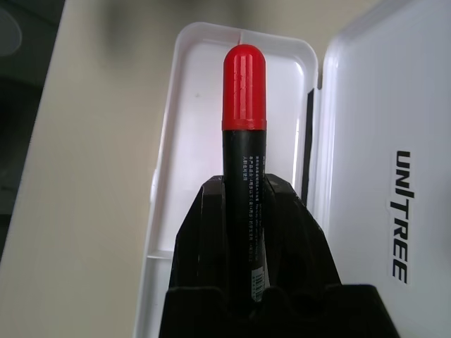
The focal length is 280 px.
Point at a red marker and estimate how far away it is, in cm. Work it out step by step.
Location: (244, 91)
Opposite edges: (244, 44), (244, 299)
Size in pixels = 299 - 44 = 255 px
Actual size ≈ 9.7 cm
Distance from the camera = focal length · actual size / size in pixels = 280 · 9.7 / 255 = 10.7 cm
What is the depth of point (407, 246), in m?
0.109
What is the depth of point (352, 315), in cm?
5.5
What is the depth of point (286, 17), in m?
0.178
